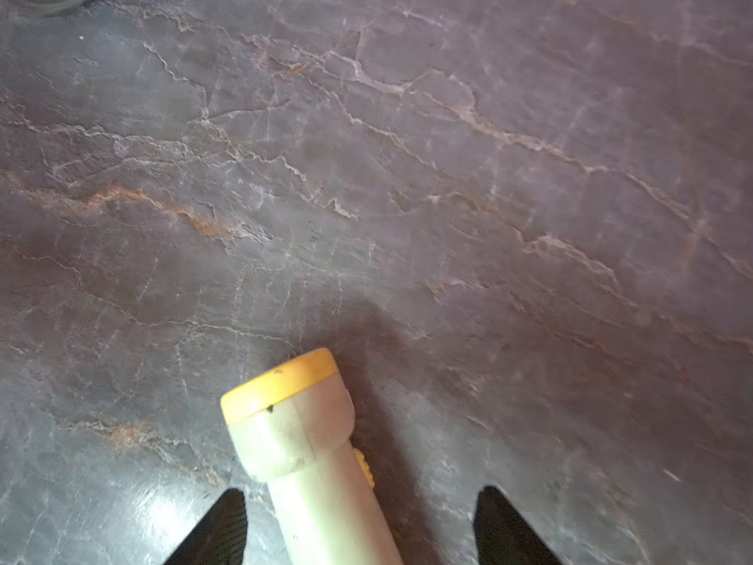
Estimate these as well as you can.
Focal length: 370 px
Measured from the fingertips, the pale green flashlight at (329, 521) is 0.034 meters away.
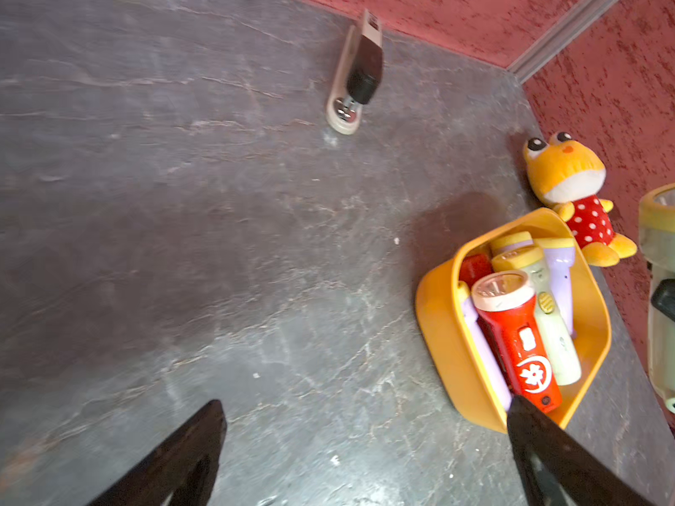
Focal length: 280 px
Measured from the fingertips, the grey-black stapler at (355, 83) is 0.252 meters away.
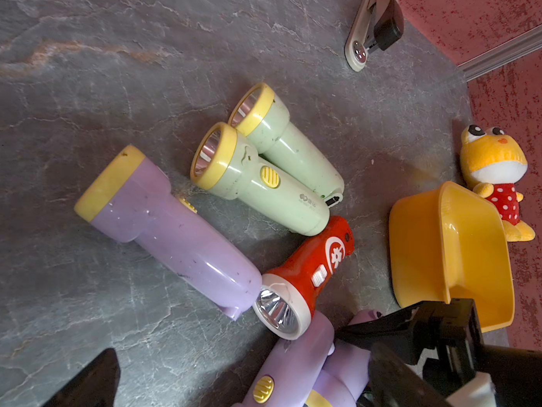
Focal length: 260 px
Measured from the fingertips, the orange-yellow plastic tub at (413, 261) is 0.281 meters away.
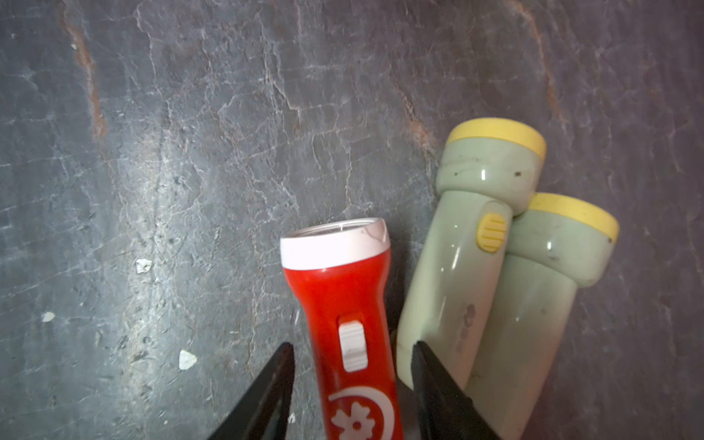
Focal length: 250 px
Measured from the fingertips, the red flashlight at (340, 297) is 0.022 meters away.
